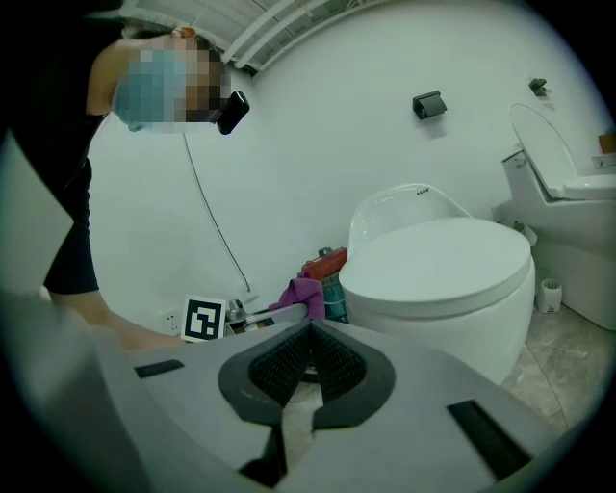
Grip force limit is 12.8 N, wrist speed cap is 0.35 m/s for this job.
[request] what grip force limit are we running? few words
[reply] 12.8 N
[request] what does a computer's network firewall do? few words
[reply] Filters network traffic
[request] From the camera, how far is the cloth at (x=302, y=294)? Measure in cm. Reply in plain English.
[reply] It's roughly 23.1 centimeters from the lens.
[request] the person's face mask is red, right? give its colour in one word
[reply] Blue
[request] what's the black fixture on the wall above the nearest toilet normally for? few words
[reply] Holding toilet paper
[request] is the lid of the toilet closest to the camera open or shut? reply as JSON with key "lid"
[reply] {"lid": "shut"}
